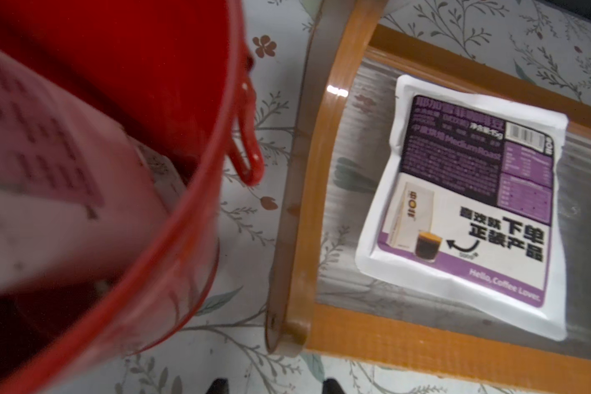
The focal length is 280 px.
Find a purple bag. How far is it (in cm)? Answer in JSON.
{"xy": [471, 199], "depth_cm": 14.2}
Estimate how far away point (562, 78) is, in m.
0.244
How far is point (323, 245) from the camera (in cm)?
15.7
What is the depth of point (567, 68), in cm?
24.8
